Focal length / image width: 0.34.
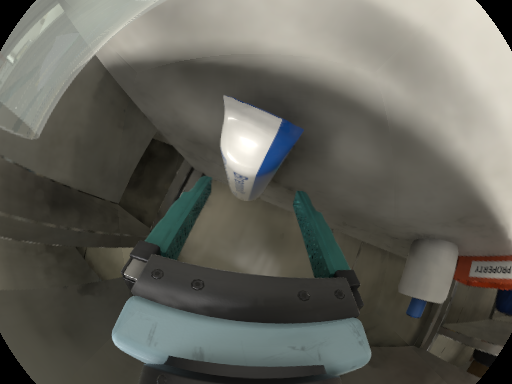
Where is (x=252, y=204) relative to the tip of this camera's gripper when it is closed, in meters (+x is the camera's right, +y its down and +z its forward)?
(-0.007, 0.035, 0.318)

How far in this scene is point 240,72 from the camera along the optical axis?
9.7 centimetres

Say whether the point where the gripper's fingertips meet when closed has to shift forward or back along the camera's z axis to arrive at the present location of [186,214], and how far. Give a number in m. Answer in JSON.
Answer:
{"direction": "back", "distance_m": 0.065}

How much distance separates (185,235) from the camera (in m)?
0.101

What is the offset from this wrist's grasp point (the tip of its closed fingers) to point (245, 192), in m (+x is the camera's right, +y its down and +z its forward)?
(-0.009, 0.001, 0.015)

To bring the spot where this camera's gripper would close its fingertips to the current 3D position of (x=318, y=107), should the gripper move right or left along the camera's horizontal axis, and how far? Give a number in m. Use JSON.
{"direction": "right", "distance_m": 0.043}

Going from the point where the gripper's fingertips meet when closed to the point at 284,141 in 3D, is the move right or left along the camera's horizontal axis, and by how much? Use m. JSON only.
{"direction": "right", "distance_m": 0.021}

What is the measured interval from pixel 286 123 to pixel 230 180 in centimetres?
9.1

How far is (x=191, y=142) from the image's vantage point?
0.266 m

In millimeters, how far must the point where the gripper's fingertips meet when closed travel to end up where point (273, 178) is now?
107

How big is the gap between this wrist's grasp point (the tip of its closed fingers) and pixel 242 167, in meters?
0.054

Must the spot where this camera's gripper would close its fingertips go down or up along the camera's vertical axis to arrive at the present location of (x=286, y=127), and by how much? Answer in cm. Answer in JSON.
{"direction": "up", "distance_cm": 3.7}

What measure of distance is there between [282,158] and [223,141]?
42mm

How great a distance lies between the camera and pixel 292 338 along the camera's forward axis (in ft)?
0.123

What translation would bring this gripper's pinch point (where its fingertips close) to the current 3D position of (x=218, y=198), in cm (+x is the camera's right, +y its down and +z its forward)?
(-10.5, 1.9, 32.6)

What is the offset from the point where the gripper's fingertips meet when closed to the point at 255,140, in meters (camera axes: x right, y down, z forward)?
(0.002, -0.033, -0.057)

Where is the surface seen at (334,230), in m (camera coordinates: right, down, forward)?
(0.222, 0.109, 0.457)

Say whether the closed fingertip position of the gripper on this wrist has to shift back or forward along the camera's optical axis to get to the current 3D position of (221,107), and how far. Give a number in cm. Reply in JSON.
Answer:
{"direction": "back", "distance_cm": 2.4}

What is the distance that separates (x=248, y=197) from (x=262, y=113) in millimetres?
128

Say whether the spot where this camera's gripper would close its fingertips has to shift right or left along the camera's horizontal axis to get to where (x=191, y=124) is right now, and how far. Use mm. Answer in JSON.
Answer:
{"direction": "left", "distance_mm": 79}
